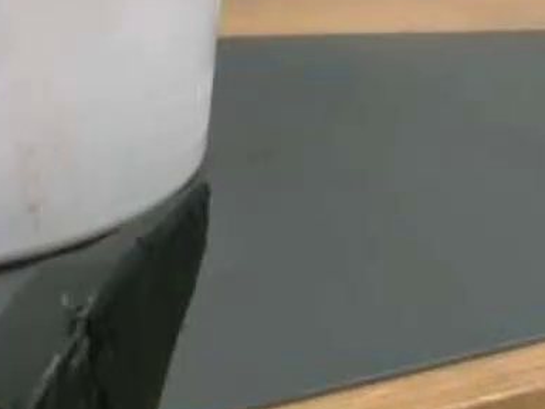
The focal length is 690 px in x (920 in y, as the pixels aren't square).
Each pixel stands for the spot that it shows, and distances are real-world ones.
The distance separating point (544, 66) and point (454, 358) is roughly 14.4 inches.
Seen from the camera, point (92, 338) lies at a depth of 3.8 inches.
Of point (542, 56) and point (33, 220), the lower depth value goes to point (33, 220).
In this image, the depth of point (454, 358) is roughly 9.1 inches.
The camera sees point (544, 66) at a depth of 21.1 inches.
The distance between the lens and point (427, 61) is 21.6 inches.
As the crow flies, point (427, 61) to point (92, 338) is 19.2 inches.
